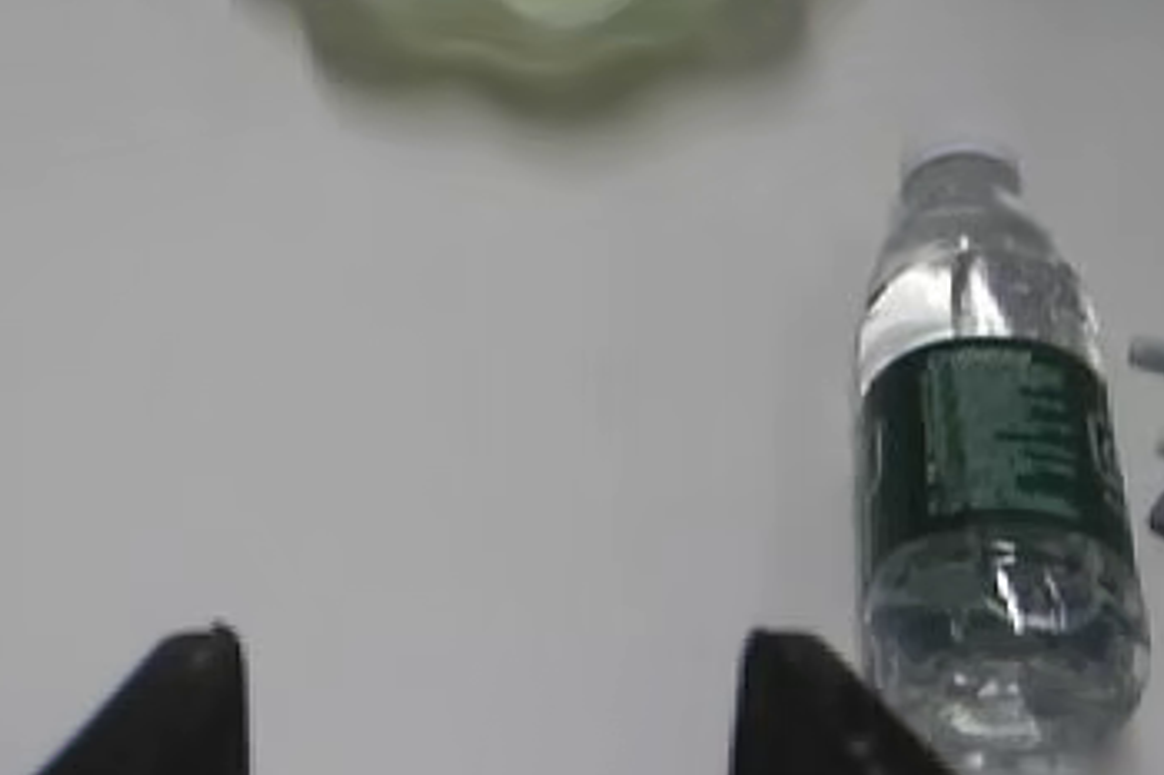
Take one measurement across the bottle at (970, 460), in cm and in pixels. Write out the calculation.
Physical span ~ 5.6 cm
Endpoints: (856, 460), (1119, 460)
Span in pixels = 1119 - 856 = 263 px
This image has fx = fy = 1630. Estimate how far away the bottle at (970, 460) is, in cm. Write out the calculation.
Distance = focal length * physical span / span in pixels = 1630 * 5.6 / 263 = 34.7 cm
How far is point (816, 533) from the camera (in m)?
0.416
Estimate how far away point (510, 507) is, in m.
0.421
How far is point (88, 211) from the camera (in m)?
0.491
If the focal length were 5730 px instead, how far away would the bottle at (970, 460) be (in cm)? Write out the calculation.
Distance = focal length * physical span / span in pixels = 5730 * 5.6 / 263 = 122.0 cm
